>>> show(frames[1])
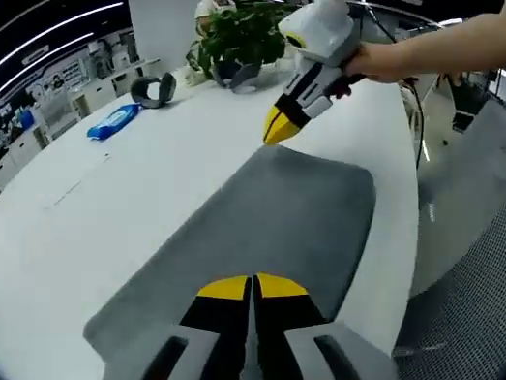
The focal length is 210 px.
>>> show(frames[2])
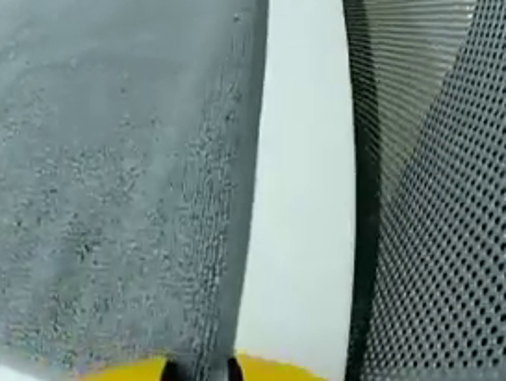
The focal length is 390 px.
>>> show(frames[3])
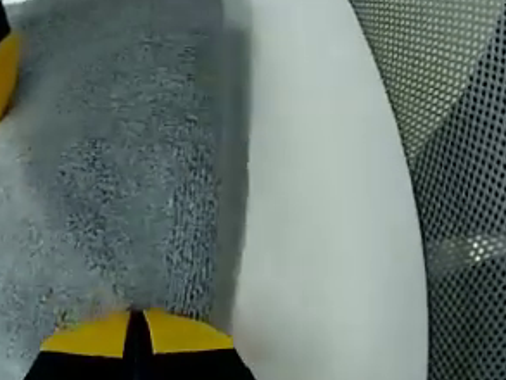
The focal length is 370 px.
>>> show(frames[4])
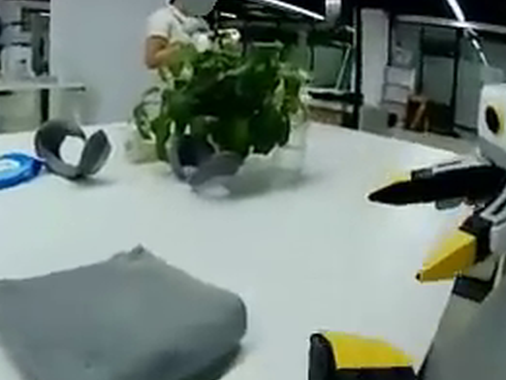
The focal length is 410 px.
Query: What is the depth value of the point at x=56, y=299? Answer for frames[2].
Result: 13.6 centimeters
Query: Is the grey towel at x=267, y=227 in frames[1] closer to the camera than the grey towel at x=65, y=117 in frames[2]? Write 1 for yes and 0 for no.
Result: 0
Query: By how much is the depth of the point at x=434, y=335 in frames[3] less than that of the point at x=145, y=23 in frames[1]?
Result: 208.3 centimeters
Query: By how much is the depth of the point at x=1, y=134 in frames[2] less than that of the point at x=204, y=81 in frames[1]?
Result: 50.8 centimeters
